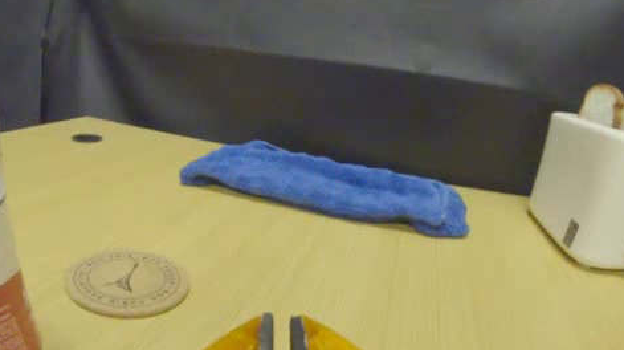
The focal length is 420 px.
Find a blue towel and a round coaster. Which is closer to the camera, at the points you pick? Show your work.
Blue towel: at (350, 191), depth: about 50.7 cm
Round coaster: at (126, 284), depth: about 27.3 cm
Comparison: 27.3 < 50.7
Closer: round coaster
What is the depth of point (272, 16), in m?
0.695
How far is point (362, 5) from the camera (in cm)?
63.3
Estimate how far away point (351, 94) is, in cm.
65.1
